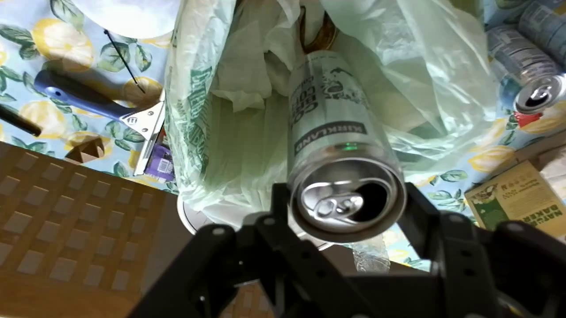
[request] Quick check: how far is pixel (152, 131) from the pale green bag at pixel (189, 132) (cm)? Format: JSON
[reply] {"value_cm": 29.0}
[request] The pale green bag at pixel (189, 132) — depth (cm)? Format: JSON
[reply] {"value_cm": 28.5}
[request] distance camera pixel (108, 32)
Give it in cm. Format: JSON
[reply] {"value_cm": 43.1}
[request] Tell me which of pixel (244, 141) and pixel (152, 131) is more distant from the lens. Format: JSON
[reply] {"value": "pixel (152, 131)"}
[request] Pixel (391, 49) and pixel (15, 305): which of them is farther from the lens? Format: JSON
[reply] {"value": "pixel (15, 305)"}
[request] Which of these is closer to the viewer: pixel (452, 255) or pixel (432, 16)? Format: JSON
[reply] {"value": "pixel (452, 255)"}
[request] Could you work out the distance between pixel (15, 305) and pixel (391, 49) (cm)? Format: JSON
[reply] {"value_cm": 79.6}
